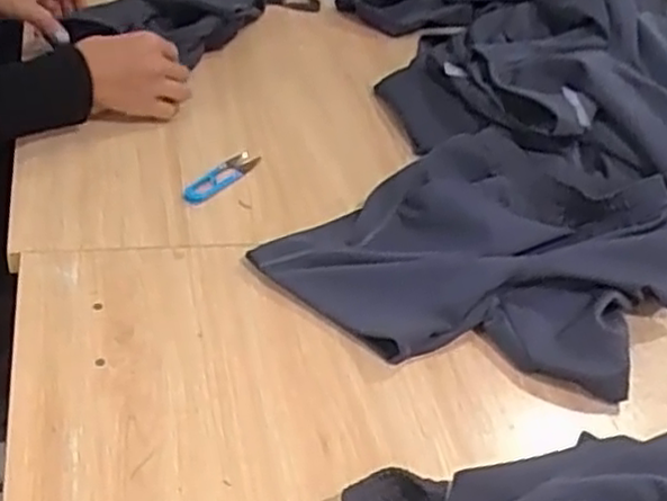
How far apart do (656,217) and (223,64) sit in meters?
0.556

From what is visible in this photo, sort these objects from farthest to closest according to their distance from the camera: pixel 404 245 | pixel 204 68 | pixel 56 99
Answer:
pixel 204 68 > pixel 56 99 > pixel 404 245

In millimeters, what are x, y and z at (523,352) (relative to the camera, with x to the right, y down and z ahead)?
(171, 94, 733)

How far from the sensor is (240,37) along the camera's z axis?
1104 mm

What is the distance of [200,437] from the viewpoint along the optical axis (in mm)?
596

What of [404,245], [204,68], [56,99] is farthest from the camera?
[204,68]

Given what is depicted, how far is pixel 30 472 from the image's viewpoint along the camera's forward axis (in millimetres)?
548

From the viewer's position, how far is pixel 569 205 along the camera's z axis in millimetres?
854

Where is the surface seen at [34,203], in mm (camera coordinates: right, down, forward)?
(-305, -49, 770)

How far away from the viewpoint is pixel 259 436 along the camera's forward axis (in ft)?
2.004

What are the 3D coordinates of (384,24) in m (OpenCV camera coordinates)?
(0.075, -0.346, 1.222)

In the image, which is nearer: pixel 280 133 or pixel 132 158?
pixel 132 158

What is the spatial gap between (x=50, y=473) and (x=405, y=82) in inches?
27.73

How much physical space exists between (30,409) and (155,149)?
364mm

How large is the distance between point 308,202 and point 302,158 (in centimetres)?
6.1

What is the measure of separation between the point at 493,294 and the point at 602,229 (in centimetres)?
17.5

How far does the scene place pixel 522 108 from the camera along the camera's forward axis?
0.952m

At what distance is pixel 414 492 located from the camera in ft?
1.832

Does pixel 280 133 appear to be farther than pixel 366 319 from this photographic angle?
Yes

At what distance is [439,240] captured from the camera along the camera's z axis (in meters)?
0.776

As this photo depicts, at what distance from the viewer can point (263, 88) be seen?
40.85 inches

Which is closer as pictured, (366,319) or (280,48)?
(366,319)

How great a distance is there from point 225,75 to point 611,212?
19.50 inches
